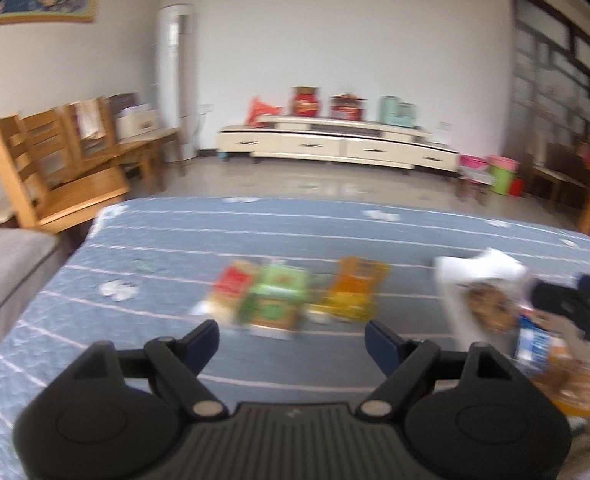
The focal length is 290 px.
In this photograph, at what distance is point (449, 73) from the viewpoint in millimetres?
2145

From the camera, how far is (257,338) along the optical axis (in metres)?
0.267

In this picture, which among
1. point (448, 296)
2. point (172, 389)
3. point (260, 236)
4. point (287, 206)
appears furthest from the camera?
point (287, 206)

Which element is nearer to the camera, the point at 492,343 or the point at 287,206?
the point at 492,343

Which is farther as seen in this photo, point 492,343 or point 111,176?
point 111,176

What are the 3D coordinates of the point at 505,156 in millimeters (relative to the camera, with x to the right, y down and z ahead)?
(2318, -965, 2443)

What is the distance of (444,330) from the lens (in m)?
0.278

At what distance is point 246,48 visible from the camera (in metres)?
2.208

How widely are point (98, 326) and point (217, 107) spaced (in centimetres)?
269.9

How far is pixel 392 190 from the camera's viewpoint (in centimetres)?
215.3

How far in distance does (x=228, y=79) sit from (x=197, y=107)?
16.45 inches

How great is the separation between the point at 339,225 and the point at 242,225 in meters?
0.163

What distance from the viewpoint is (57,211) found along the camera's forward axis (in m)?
0.679

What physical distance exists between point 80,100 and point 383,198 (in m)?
2.306

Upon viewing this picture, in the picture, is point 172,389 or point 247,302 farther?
point 247,302

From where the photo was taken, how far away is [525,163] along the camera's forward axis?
2.367 meters

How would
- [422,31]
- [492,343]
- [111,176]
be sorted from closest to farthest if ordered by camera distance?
[492,343] < [111,176] < [422,31]

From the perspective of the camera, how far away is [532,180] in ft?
7.662

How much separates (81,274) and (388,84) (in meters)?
2.737

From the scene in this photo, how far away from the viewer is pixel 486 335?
26.4 centimetres

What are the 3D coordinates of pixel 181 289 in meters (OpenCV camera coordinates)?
(-0.138, 0.059, 0.325)

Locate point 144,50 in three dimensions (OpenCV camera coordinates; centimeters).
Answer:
(-134.5, -174.7, 190.7)

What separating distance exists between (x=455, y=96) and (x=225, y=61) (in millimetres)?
2235
